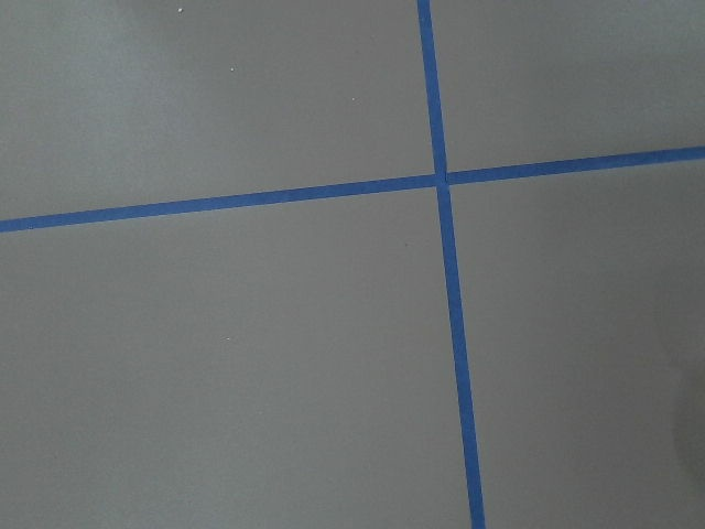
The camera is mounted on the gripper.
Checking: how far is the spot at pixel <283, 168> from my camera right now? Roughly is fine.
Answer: I'd say 41 cm.
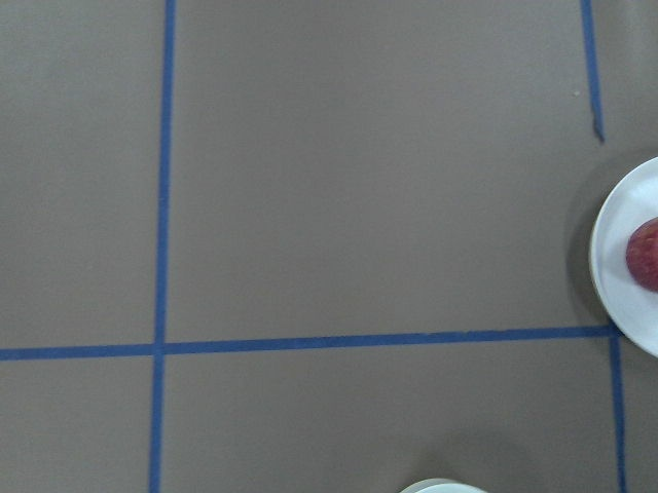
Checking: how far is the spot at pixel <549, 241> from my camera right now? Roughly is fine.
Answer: I'd say 43 cm.
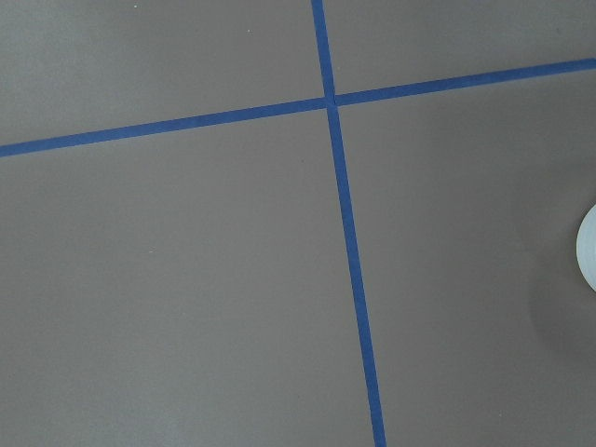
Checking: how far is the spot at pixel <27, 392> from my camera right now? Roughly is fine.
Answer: I'd say 38 cm.
